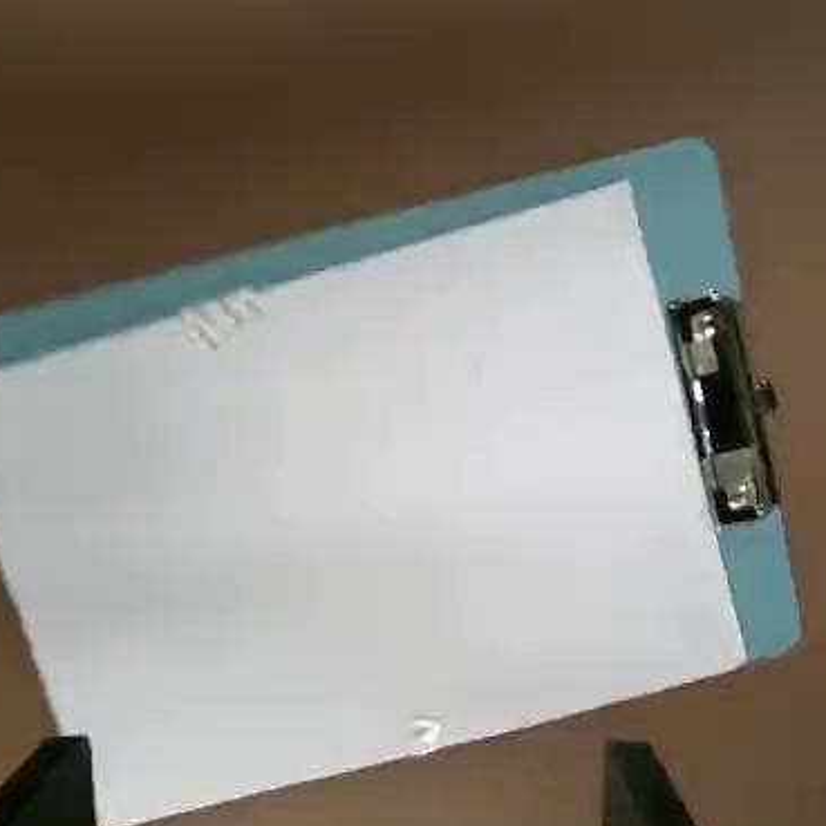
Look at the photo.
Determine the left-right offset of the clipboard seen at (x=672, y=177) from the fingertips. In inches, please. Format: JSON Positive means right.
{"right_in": 4.5}
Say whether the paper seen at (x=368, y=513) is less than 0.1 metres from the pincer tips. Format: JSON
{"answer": false}
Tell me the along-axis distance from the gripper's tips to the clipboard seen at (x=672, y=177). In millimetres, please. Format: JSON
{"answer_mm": 214}
